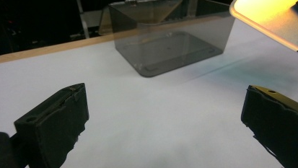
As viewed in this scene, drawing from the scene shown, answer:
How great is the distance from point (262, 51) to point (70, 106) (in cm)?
45.0

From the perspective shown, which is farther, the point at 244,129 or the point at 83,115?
the point at 244,129

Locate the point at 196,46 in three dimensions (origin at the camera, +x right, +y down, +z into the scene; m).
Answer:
(0.094, -0.074, 0.308)

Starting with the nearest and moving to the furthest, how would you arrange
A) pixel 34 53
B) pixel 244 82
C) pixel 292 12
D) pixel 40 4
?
1. pixel 292 12
2. pixel 244 82
3. pixel 34 53
4. pixel 40 4

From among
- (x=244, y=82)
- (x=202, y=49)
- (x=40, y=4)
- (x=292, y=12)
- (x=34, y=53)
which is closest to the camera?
(x=292, y=12)

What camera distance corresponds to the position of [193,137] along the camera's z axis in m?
0.195

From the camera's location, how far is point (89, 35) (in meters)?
1.654

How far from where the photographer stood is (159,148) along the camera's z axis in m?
0.183

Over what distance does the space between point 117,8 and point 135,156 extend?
314 mm

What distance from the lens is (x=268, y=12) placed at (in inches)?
7.68

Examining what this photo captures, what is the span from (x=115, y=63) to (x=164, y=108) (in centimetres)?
15.7

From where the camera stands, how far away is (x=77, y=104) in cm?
7.8

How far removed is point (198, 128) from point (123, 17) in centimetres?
22.1

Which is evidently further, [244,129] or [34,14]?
[34,14]

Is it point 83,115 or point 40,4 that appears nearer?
point 83,115

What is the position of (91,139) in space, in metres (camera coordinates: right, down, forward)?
(-0.071, 0.069, 0.193)

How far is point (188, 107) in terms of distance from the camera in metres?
0.234

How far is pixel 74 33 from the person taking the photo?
1.574 m

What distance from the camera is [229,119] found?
0.218 m

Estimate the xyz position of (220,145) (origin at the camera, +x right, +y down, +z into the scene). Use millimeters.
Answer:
(86, 74, 187)

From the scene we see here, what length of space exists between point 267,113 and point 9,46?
1.383m

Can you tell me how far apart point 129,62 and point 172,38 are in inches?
4.16

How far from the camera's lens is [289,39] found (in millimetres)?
186
